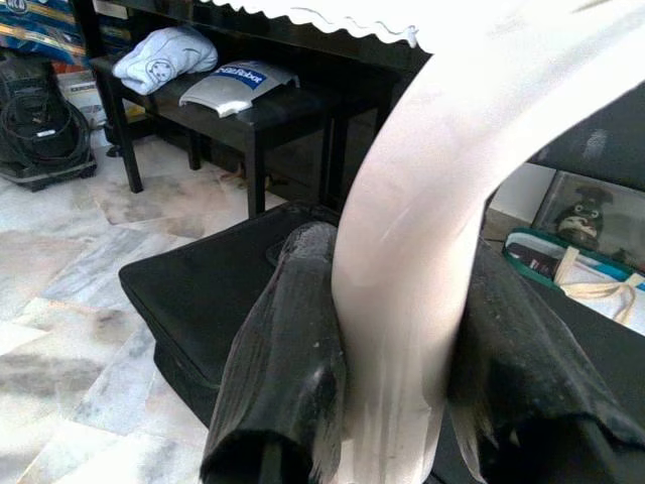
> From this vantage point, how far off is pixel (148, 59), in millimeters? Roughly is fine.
957
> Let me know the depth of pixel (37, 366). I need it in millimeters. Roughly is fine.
839
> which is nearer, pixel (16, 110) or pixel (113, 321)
pixel (113, 321)
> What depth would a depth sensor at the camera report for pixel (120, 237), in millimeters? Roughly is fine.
1181
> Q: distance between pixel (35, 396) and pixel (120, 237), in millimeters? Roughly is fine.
500
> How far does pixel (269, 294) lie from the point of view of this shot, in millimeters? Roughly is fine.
69
